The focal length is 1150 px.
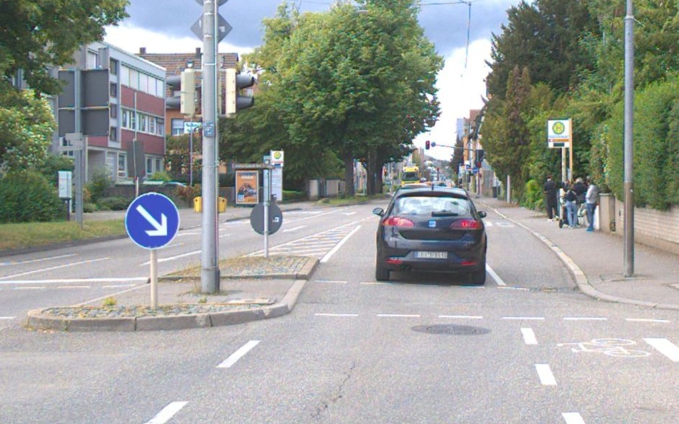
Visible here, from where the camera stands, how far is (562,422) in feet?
24.7

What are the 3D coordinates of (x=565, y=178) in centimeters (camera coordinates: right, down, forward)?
(826, -114, 4168)

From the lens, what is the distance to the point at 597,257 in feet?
75.6

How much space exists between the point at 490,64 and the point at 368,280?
57.6 m

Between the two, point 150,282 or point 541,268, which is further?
point 541,268

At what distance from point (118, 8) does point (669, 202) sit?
16.7 meters

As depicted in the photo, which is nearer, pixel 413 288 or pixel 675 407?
pixel 675 407

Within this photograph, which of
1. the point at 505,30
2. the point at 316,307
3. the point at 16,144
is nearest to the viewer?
the point at 316,307

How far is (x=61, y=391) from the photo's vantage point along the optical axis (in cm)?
897

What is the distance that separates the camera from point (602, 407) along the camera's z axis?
7934mm

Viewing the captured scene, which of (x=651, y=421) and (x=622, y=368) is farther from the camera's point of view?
(x=622, y=368)

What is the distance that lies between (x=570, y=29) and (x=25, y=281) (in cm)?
6044

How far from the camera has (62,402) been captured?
8305mm

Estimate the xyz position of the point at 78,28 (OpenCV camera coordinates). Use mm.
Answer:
(-7359, -4981, 33086)

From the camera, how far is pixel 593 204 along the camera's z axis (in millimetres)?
33779

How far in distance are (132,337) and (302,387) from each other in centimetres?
400

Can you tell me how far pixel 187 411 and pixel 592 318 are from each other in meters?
6.50

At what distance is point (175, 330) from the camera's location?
40.1 ft

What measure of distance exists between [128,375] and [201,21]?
23.8 feet

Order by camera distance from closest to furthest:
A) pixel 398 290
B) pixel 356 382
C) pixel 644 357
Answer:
pixel 356 382 < pixel 644 357 < pixel 398 290

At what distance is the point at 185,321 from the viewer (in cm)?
1231

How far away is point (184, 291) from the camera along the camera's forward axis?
16061 millimetres

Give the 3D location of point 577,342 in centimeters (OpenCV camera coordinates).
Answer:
(234, 122, 1124)
